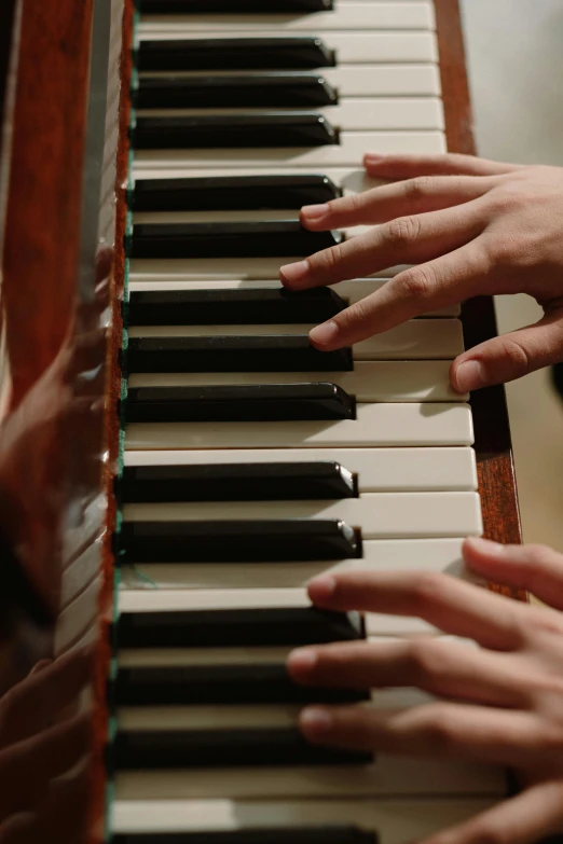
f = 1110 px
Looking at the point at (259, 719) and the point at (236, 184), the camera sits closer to the point at (259, 719).
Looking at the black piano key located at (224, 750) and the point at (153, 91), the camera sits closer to the black piano key located at (224, 750).
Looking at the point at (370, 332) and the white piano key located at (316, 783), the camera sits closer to the white piano key located at (316, 783).
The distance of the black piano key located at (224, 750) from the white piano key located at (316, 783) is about 4 cm.
